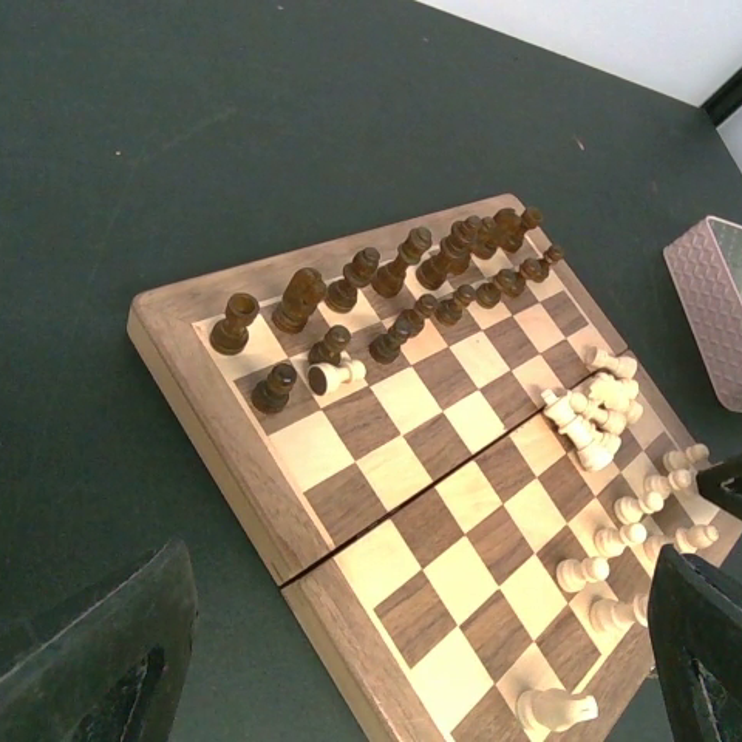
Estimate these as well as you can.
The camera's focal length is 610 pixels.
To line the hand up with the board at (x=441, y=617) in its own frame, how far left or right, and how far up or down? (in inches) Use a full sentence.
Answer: The alignment correction needed for the board at (x=441, y=617) in gripper coordinates is 0.2 in right and 5.6 in down.
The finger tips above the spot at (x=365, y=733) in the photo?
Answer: Yes.
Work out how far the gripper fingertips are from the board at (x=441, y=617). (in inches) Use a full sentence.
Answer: The gap from the gripper tips to the board at (x=441, y=617) is around 7.5 in.
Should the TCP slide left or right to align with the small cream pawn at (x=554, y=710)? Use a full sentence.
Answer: In the photo, the small cream pawn at (x=554, y=710) is found to the right of the gripper.
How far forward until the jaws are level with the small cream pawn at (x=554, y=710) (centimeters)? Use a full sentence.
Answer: The approach depth from the fingertips to the small cream pawn at (x=554, y=710) is about 9.5 cm.
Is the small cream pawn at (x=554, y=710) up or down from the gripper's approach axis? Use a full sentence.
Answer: In the gripper's frame, the vertical direction toward the small cream pawn at (x=554, y=710) is down.
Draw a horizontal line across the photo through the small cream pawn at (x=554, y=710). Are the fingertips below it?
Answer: No.
